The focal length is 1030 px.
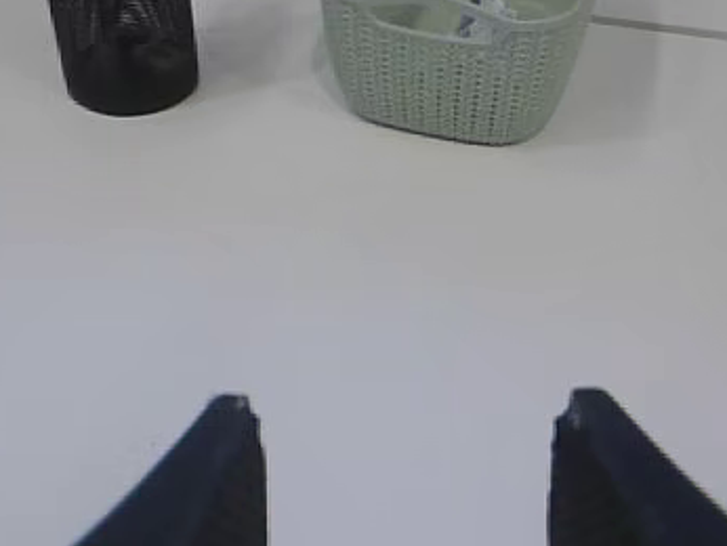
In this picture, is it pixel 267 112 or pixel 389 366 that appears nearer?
pixel 389 366

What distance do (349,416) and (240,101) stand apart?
248mm

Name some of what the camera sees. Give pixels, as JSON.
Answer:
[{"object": "basket", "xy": [465, 5]}]

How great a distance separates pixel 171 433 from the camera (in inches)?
17.58

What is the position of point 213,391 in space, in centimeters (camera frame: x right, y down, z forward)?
(-6.6, 5.2, 46.2)

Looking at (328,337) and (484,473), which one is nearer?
(484,473)

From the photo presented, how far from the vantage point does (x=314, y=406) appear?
45.7cm

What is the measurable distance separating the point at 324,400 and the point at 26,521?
0.127 metres

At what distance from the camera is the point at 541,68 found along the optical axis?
0.565 meters

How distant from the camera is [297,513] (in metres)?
0.418

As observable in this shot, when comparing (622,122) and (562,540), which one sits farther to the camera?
(622,122)

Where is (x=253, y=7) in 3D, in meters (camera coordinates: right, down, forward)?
(-0.076, -0.183, 0.705)

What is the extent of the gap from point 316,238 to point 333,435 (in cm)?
12.7

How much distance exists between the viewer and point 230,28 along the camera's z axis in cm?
68.4

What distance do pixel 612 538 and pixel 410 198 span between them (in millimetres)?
474

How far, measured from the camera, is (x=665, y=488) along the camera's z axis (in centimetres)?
9.3

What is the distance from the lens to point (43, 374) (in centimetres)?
46.9

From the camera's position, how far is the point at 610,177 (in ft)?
1.889
